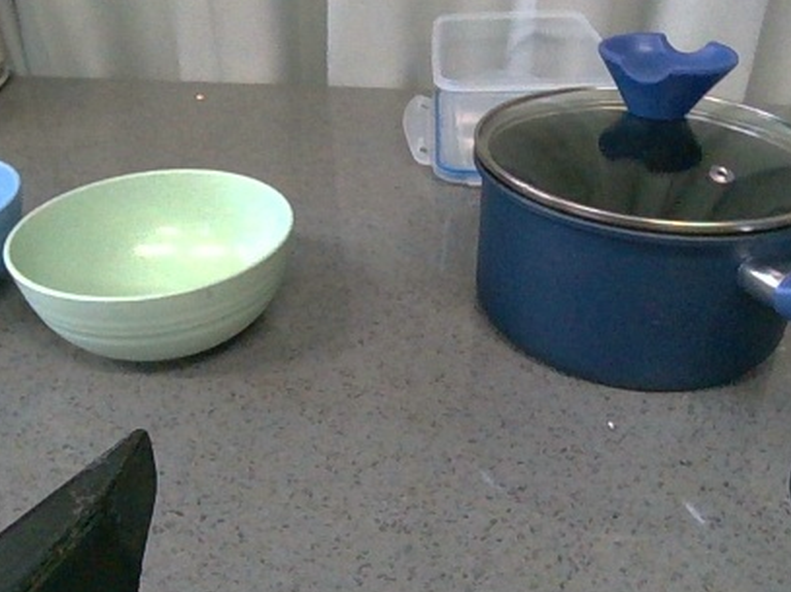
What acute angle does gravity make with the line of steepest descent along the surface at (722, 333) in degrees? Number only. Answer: 6
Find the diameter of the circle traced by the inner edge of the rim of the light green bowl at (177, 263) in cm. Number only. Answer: 12.5
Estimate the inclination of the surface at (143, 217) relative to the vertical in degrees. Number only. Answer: 20
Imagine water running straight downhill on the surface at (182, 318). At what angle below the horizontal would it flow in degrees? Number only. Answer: 75
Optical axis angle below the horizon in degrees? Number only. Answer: 32
